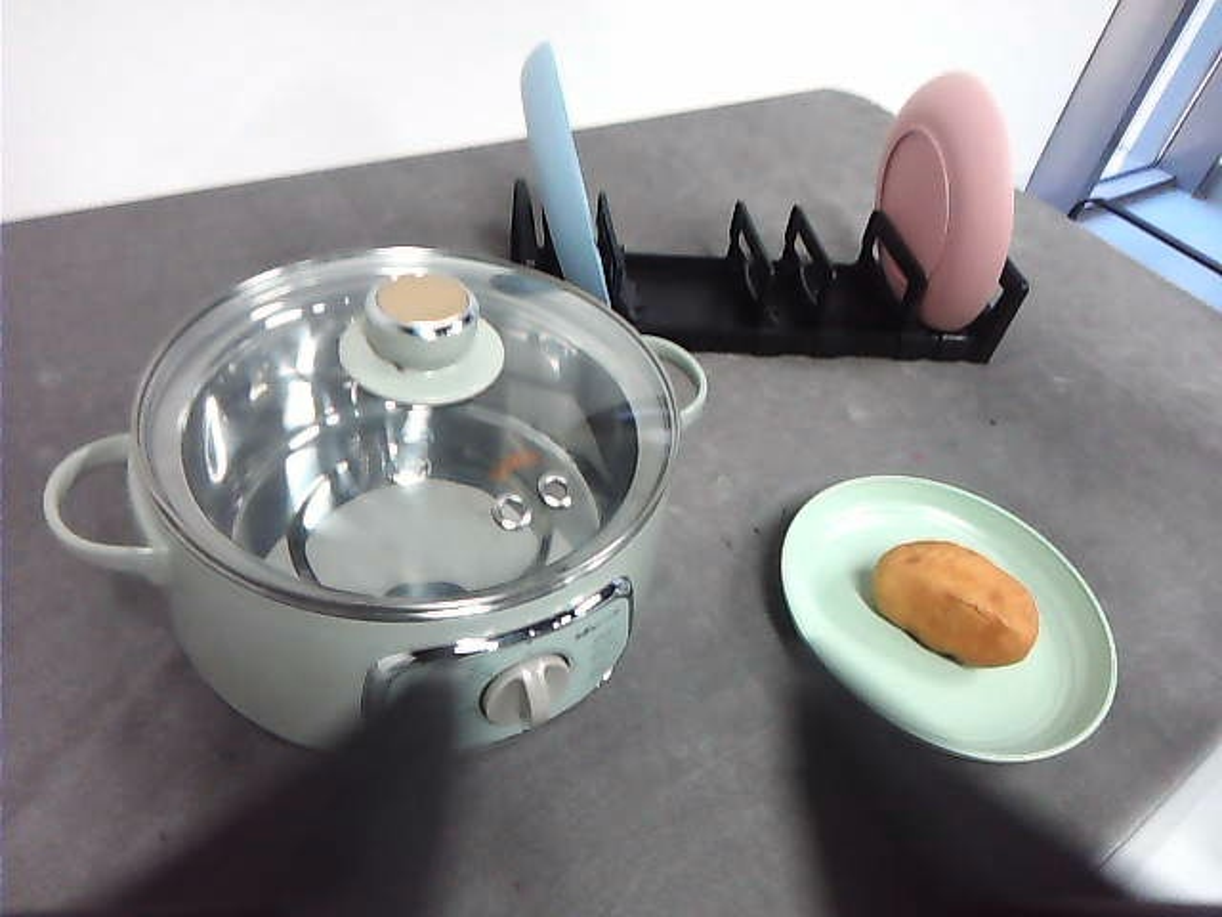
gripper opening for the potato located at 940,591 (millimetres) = 60
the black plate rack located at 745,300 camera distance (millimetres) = 744
